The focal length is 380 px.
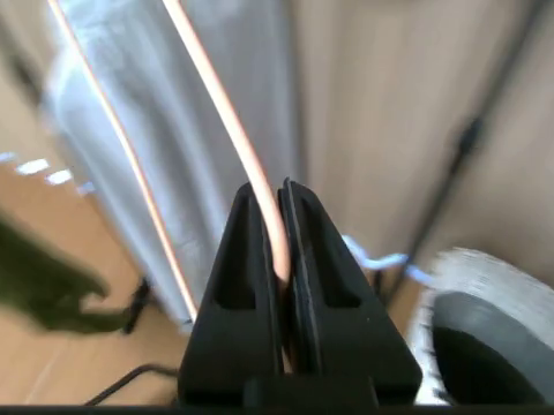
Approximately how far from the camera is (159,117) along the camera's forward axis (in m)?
0.463

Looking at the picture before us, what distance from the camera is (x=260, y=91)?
684 millimetres

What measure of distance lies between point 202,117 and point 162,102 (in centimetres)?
6.4

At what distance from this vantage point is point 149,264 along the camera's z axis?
0.689 meters

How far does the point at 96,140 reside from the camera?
461 millimetres

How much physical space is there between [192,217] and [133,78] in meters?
0.246

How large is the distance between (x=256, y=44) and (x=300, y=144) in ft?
0.858

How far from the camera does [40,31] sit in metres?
0.761

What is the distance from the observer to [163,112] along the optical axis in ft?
1.520

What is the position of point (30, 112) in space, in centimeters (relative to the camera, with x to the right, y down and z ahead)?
(-70.3, -27.2, 100.5)

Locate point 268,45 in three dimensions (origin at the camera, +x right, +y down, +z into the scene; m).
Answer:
(-0.016, -0.277, 0.639)

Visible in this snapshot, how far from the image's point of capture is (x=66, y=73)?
0.394m

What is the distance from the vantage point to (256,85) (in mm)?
673

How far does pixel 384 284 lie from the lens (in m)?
1.199

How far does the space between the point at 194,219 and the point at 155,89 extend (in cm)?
23.3

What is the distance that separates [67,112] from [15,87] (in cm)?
70.3

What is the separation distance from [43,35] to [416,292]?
1216mm

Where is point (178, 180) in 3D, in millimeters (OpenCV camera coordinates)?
(-145, -39, 537)
